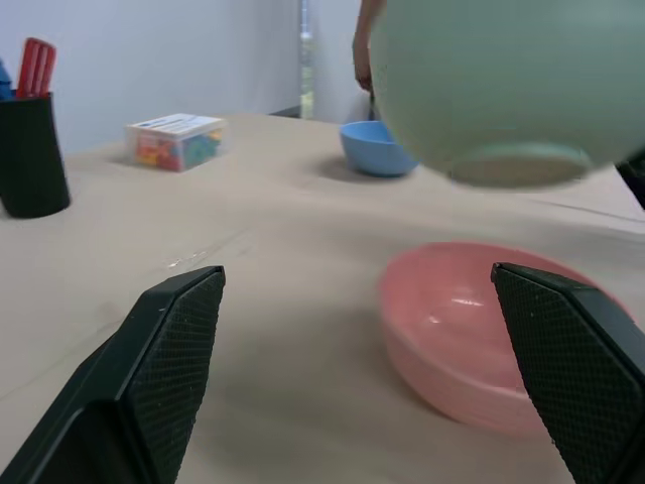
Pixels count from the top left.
Comparing how far point (365,184) and point (140,324) are from the camera, the nearer is point (140,324).
The distance separating point (563,340) and point (628,290) is roughly 31 centimetres.
Looking through the camera, point (588,375) is about 7 centimetres away.
Point (140,324) and point (211,328) are 3 centimetres apart.
Between point (211,328) and point (628,290), the object deeper in the scene is point (628,290).
